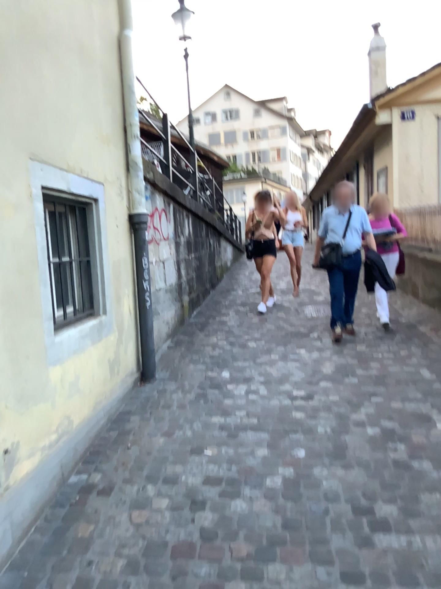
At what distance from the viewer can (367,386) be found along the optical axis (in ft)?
11.8

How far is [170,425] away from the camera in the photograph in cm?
307

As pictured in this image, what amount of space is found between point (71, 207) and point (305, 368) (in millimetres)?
2265

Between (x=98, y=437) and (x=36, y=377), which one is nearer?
(x=36, y=377)

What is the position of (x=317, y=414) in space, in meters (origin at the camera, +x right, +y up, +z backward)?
(0.63, -0.82, -3.17)

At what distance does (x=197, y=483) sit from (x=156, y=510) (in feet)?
0.91

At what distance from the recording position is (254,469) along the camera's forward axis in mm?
2539

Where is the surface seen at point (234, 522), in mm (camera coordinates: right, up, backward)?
(64, -1019, -2123)

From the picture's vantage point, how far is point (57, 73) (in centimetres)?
268

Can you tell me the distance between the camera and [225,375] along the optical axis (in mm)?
3959

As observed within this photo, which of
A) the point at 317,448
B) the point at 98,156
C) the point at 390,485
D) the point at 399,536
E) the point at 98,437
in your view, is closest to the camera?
the point at 399,536

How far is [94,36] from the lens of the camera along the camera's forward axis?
10.7 feet

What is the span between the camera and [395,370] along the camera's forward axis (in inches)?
155

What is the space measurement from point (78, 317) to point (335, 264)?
111 inches

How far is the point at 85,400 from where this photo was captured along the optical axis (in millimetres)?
2887

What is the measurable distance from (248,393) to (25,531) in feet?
5.91

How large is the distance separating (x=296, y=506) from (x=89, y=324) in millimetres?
1617

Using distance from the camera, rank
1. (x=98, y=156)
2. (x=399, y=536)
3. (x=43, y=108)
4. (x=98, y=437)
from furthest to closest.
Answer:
(x=98, y=156) → (x=98, y=437) → (x=43, y=108) → (x=399, y=536)

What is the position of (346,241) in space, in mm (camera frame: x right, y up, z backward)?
(1288, 469, -4930)

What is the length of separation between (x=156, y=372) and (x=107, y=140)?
1890 mm

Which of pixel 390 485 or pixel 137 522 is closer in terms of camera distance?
pixel 137 522

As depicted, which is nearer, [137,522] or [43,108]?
[137,522]

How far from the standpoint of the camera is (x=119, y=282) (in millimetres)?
3668
